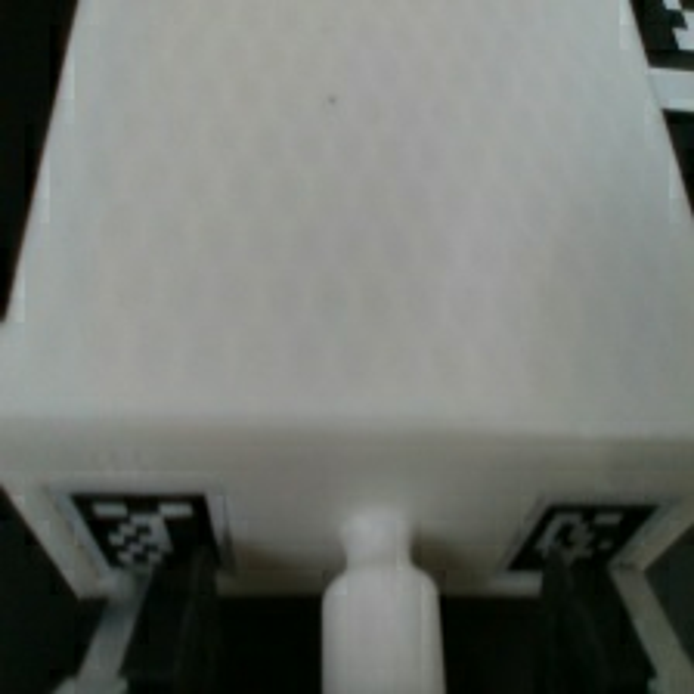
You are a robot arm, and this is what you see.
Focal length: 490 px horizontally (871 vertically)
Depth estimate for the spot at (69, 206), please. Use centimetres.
roughly 7.0 cm
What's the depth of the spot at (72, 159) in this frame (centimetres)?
roughly 7.2 cm
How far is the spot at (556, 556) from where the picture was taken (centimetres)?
roughly 7.9 cm
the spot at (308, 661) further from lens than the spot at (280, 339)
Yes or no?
yes
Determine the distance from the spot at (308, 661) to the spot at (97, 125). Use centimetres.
roughly 6.4 cm
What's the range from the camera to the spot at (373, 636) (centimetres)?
roughly 7.1 cm
